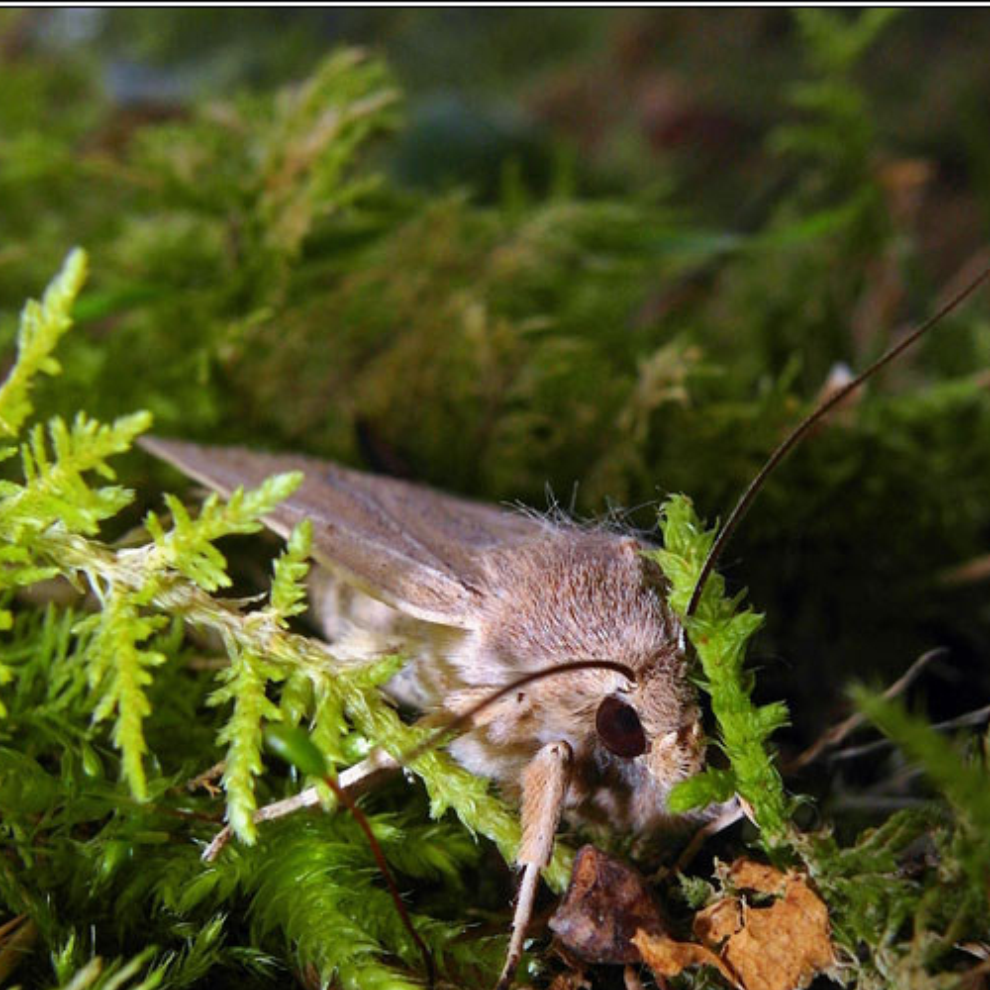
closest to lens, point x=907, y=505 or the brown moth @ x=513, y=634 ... brown moth @ x=513, y=634
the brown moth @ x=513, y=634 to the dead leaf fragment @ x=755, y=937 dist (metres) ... 0.012
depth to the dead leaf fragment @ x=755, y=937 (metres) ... 0.039
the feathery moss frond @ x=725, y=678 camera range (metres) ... 0.040
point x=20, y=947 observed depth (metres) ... 0.040
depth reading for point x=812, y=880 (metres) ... 0.039
